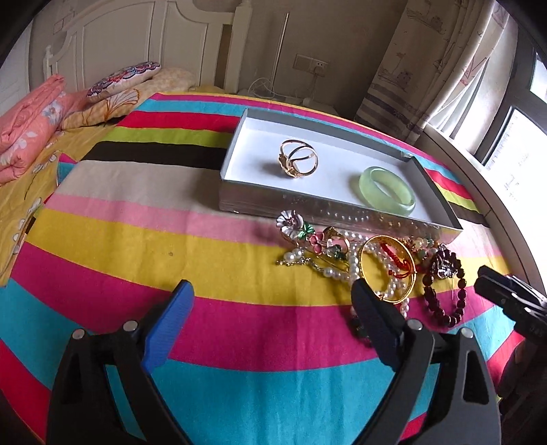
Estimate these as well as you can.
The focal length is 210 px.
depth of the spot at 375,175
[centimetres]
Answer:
24.0 centimetres
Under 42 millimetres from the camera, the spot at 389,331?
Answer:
no
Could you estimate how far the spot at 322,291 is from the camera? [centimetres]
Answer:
14.2 centimetres
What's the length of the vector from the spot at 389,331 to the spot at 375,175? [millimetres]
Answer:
219 millimetres
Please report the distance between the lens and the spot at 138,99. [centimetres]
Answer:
55.1 centimetres
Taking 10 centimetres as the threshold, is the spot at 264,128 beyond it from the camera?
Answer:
yes
